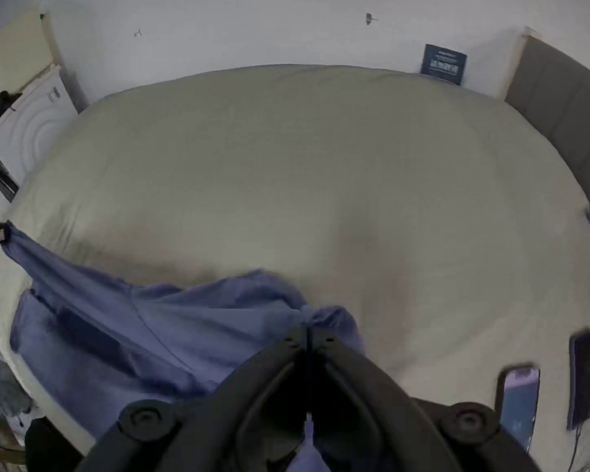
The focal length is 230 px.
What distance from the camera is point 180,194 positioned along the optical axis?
355 millimetres

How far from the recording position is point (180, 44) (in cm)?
67.5

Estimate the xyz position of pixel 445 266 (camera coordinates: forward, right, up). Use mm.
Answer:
(250, 188, -41)

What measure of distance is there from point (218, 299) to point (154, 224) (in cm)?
20.0

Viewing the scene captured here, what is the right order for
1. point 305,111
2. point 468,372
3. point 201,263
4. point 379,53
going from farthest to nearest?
point 379,53 > point 305,111 > point 201,263 > point 468,372

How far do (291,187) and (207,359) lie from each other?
0.254 meters

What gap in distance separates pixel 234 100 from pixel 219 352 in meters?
0.585

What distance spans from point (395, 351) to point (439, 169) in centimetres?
30.5

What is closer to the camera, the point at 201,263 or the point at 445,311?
the point at 445,311

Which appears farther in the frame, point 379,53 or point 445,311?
point 379,53

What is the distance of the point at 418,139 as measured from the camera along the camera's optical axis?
38.6 centimetres

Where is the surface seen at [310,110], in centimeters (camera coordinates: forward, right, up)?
(46.7, 3.1, 28.0)

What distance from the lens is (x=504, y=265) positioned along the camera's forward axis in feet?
0.762

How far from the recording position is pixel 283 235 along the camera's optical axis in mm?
298

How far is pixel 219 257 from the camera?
289mm

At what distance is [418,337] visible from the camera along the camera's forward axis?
0.215 m

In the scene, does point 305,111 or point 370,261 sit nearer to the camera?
point 370,261

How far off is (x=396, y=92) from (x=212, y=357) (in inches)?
27.48

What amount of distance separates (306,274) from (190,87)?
30.55 inches

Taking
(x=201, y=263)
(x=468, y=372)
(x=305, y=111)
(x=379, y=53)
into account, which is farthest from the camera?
(x=379, y=53)

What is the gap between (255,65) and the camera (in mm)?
745

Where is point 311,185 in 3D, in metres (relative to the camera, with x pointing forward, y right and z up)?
(0.340, 0.024, 0.076)

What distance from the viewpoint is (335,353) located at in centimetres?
7.7
